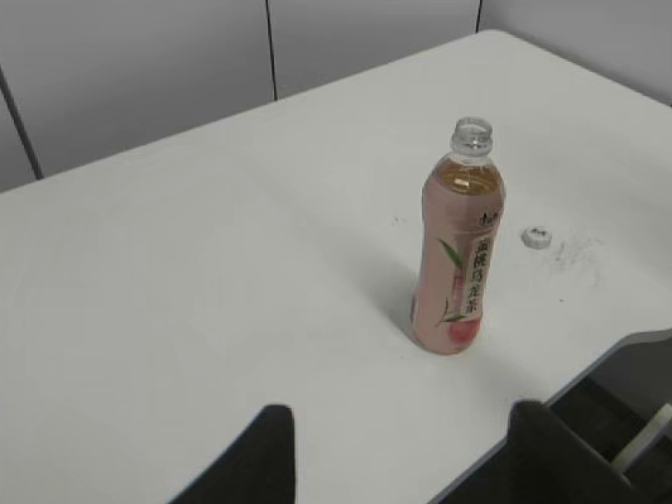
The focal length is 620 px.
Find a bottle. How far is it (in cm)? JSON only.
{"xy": [465, 191], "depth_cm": 44.5}
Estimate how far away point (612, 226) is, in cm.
70.5
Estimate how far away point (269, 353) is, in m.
0.540
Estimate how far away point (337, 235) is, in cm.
66.2
